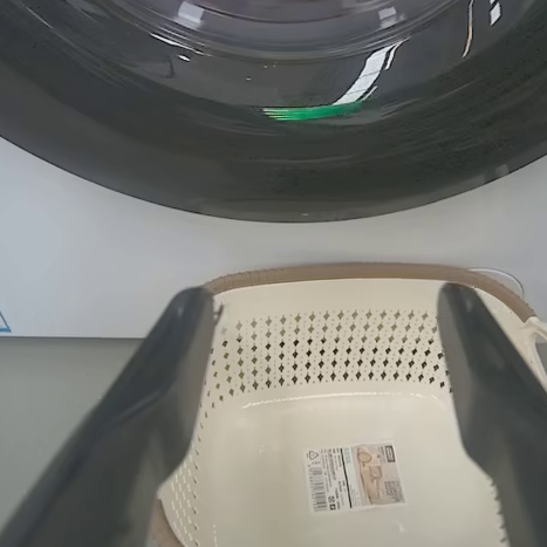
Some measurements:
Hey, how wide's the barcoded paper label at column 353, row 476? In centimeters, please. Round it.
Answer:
5 centimeters or so.
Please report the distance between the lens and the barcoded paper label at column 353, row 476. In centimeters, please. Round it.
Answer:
Looks like 50 centimeters.
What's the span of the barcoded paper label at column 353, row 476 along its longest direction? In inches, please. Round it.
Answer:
Estimated 3 inches.
